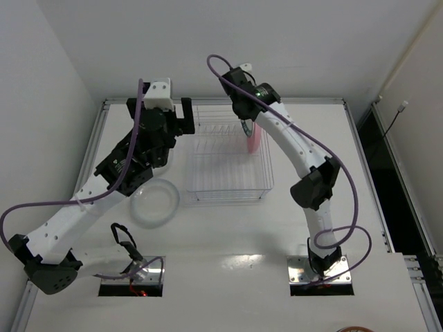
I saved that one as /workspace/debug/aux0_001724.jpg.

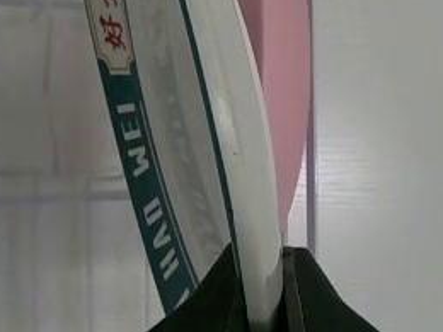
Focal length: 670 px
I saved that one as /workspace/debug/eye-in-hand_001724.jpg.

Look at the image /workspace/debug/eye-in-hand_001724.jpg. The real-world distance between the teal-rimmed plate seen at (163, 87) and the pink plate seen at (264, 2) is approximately 4.4 centimeters.
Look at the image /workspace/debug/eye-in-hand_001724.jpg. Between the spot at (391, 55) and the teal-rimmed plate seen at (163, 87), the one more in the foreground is the teal-rimmed plate seen at (163, 87).
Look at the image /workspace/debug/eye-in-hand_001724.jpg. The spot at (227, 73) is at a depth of 11.5 centimeters.
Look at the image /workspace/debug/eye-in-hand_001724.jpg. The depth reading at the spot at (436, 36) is 45.3 centimeters.
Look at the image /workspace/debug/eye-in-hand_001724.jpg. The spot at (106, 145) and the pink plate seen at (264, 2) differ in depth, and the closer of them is the pink plate seen at (264, 2).
